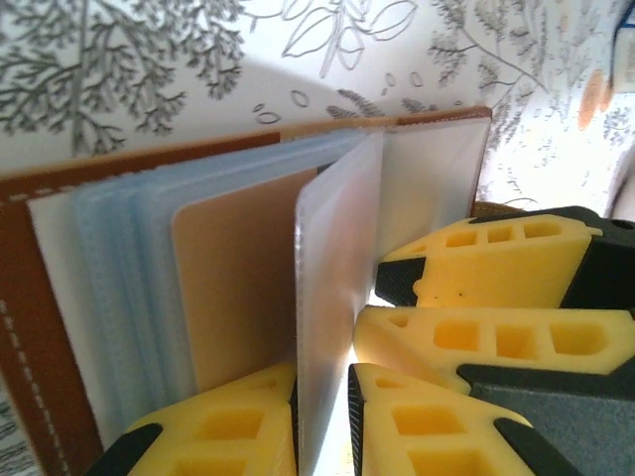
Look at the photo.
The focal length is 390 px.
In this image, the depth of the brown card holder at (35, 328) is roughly 0.065 m.
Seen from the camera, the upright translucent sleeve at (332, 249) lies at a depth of 0.078 m.
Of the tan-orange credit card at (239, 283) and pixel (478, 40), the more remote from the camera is pixel (478, 40).
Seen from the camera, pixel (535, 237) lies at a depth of 0.124 m.
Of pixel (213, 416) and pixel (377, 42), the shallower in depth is pixel (213, 416).
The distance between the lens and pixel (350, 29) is 0.097 m.
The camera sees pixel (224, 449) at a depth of 0.058 m.
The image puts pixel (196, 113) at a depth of 0.077 m.
